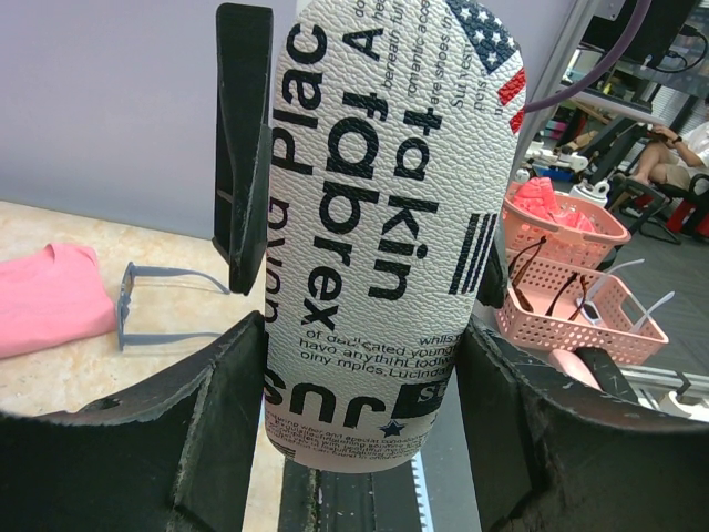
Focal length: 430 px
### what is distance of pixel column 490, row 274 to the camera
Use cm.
14 cm

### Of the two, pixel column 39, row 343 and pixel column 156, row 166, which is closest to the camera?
pixel column 39, row 343

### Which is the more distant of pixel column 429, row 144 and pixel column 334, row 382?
pixel column 334, row 382

